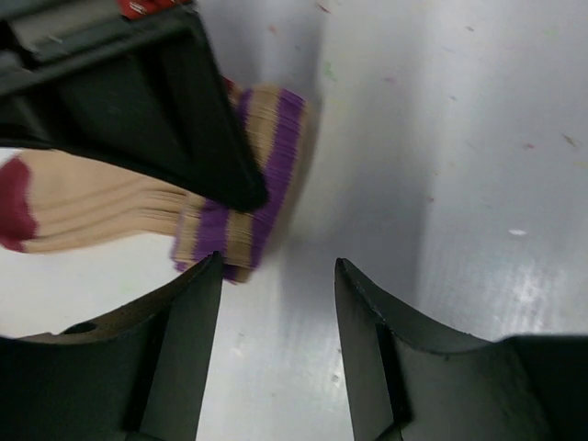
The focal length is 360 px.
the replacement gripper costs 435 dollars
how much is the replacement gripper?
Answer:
it costs 435 dollars.
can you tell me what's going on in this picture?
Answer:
a soft-looking item with purple, tan and dark red parts is lying on a pale, speckled surface. a black mechanical part reaches over it from the upper left, and two black gripper fingers stick up from the bottom edge.
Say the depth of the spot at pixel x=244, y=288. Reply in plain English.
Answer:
That's 19.5 cm.
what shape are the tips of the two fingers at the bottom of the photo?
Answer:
they taper to narrow, slightly rounded points.
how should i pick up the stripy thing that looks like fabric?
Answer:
pinch it gently, don't tug
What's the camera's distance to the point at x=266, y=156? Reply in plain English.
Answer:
Its depth is about 15.2 cm.
